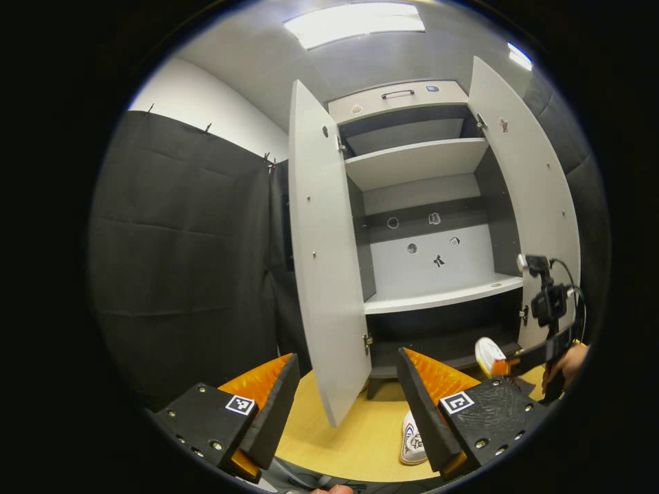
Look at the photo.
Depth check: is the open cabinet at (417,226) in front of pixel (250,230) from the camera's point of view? Yes
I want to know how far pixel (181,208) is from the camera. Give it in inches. The depth is 38.3in.
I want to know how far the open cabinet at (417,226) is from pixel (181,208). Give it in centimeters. It comes to 114.8cm.
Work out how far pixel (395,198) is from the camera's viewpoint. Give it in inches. Pixel (395,198) sits about 29.1in away.
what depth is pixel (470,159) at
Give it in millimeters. Looks like 534mm.
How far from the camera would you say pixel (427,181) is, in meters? The depth is 0.691m.
